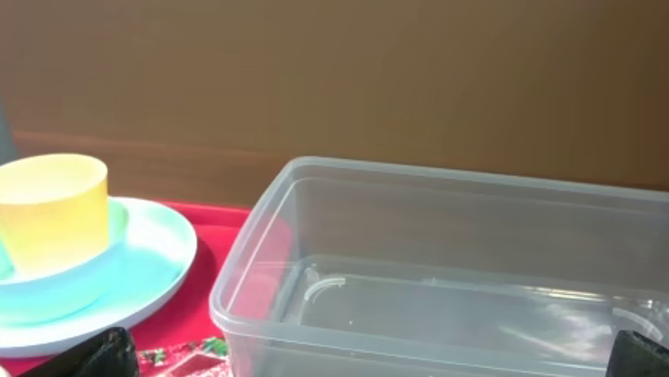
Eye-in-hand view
**distance camera the spot at (x=6, y=373)
Use cm. Return JSON.**
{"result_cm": 28.8}

**distance camera the spot at (x=120, y=246)
Use cm. Return JSON.**
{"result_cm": 36.1}

**the depth at the tub @ (x=498, y=197)? Use cm. Return JSON.**
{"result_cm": 35.0}

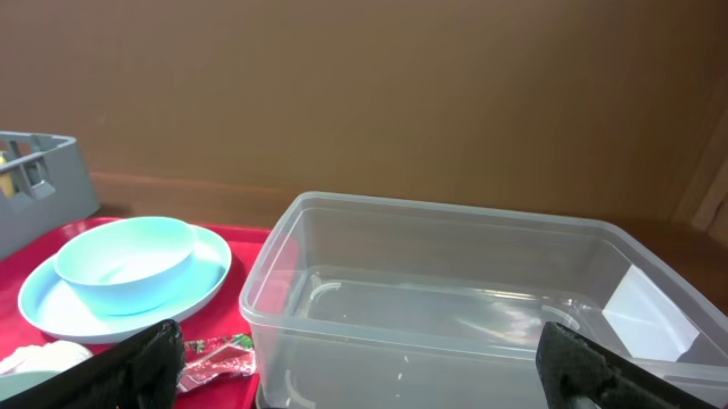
**distance camera the plain brown wall @ (x=364, y=91)
Use cm. Return JSON.**
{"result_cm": 56.4}

**distance camera the spot at (x=373, y=369)
Use cm. Return JSON.**
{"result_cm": 23.2}

**the depth at the spot at (x=644, y=215)? Use cm. Return JSON.**
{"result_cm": 62.4}

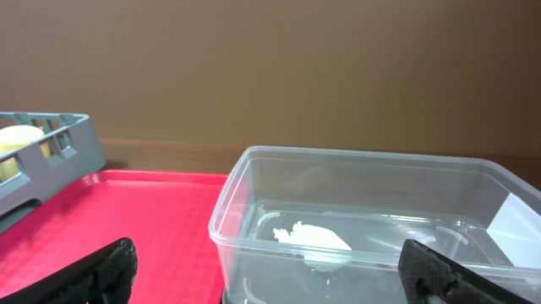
**distance camera the tub @ (x=355, y=169)
Use cm. Return JSON.**
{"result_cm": 35.7}

**distance camera the spot at (x=418, y=271)
Use cm. Return JSON.**
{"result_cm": 8.3}

**the depth at the spot at (x=95, y=185)? Use cm. Return JSON.**
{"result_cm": 47.1}

